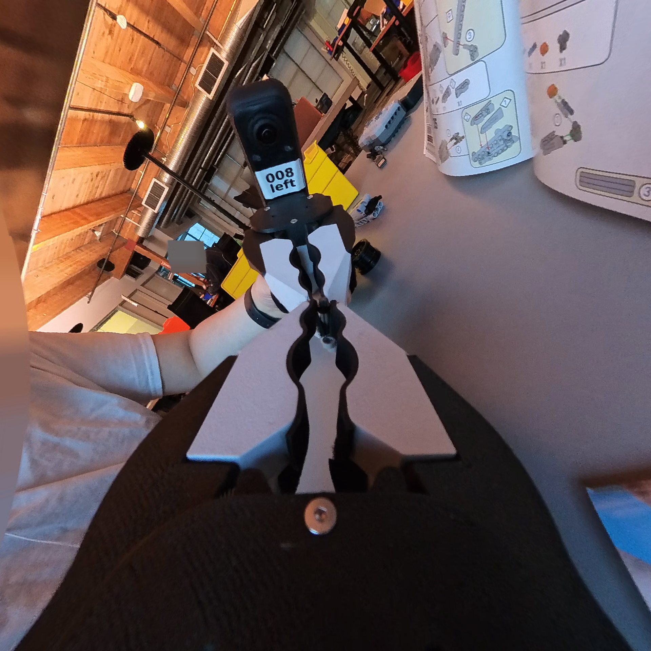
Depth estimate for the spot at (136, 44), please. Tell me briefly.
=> Depth: 158.3 in.
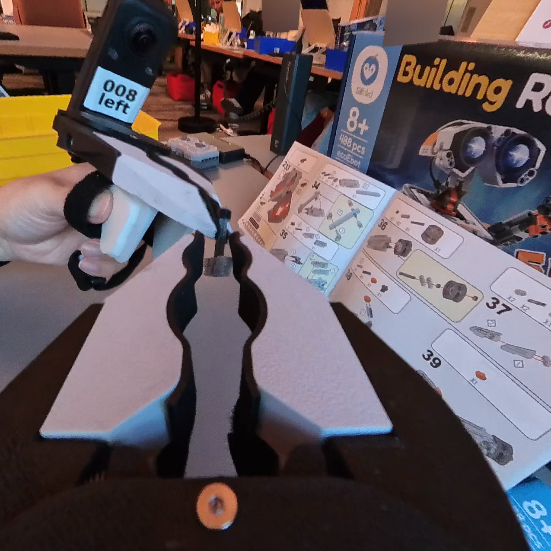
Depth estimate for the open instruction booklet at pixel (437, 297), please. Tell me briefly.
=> Depth: 10.5 in.
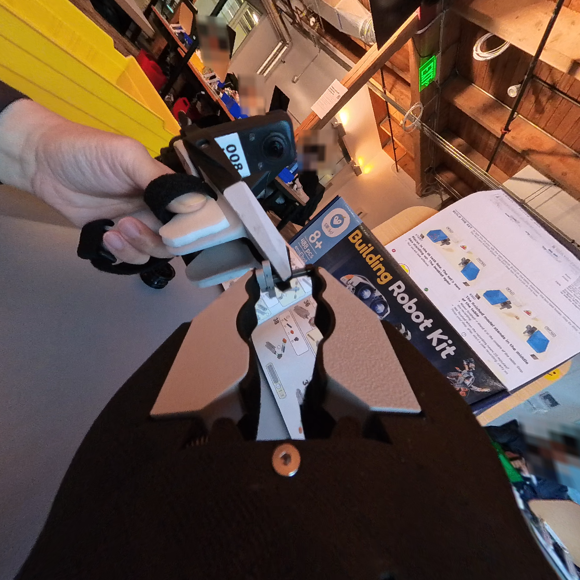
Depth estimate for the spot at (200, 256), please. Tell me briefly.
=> Depth: 6.7 in.
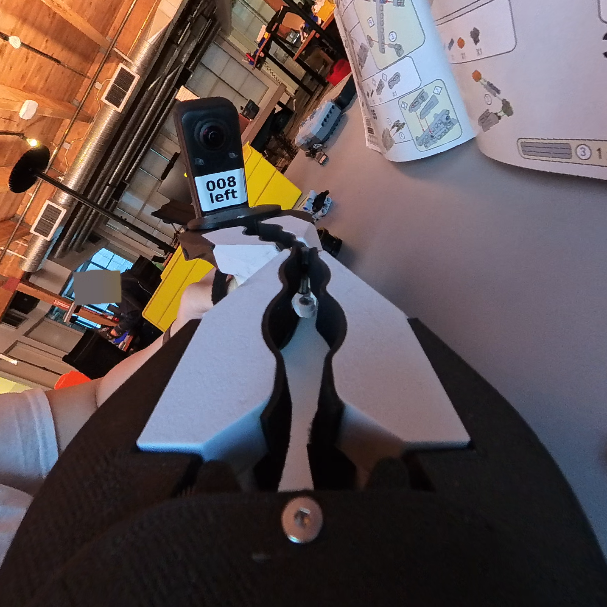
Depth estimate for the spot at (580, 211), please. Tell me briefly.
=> Depth: 5.0 in.
